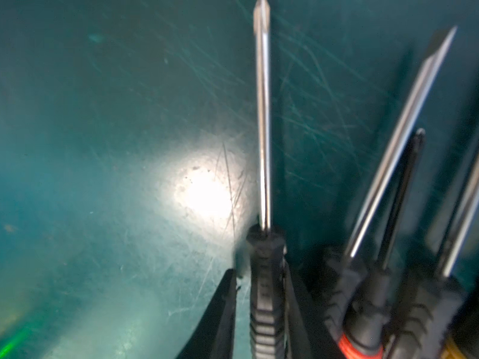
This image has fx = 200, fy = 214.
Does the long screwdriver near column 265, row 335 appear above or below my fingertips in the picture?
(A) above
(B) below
(B) below
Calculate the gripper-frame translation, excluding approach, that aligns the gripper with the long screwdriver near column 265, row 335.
right by 0.0 inches, down by 0.2 inches
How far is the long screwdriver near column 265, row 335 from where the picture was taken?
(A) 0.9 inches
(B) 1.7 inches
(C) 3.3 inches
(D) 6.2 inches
(C) 3.3 inches
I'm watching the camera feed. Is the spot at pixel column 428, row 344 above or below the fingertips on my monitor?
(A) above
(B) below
(B) below
